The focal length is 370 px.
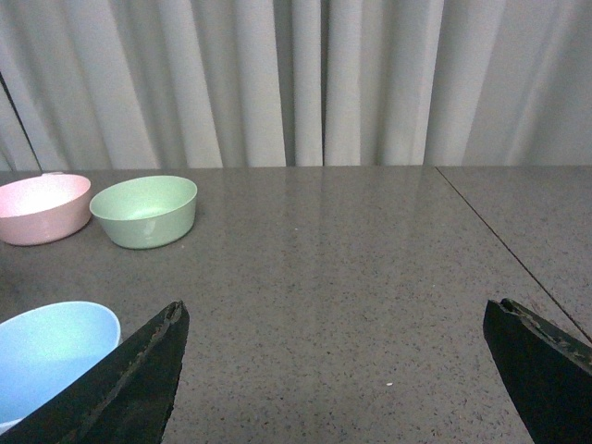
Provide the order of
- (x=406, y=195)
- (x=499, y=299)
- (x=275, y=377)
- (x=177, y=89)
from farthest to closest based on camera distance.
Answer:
1. (x=177, y=89)
2. (x=406, y=195)
3. (x=499, y=299)
4. (x=275, y=377)

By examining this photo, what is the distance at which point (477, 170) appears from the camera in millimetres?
608

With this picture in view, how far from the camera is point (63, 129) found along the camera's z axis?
0.607 m

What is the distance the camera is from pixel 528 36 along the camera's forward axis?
1.806 feet

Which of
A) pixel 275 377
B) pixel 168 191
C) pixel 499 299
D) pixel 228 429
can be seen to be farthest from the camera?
pixel 168 191

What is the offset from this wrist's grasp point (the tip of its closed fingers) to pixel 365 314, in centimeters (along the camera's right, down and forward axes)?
(5.1, 5.4, 21.5)

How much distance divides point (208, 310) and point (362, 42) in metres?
0.441

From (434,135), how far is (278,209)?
321mm

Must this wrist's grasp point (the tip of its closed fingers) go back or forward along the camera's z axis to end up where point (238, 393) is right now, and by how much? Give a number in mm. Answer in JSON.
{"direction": "forward", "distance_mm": 151}

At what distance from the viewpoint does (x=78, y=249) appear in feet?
1.335

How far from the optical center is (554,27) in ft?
1.797

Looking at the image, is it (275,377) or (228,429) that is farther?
(275,377)

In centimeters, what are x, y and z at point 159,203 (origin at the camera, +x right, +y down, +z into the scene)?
(-18.0, -3.0, 48.1)

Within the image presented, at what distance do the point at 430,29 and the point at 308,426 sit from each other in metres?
0.529

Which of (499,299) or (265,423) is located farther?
(499,299)

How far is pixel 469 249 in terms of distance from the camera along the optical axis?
0.405 meters

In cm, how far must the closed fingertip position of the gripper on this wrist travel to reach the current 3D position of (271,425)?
16.8

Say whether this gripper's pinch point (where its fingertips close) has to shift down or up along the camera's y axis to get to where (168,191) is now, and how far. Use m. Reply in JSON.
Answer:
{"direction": "up", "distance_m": 0.067}

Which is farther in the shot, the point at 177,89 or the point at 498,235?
the point at 177,89

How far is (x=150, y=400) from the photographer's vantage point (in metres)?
0.078

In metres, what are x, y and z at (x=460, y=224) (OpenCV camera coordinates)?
(0.201, -0.002, 0.453)

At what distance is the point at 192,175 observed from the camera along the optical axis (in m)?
0.597

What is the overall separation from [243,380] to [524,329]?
0.708ft

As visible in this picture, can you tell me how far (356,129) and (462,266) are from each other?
0.314 metres

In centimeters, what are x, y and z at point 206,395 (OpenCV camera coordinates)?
(-6.2, 11.6, 25.0)

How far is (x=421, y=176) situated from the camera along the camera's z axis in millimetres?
587

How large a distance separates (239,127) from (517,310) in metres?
0.583
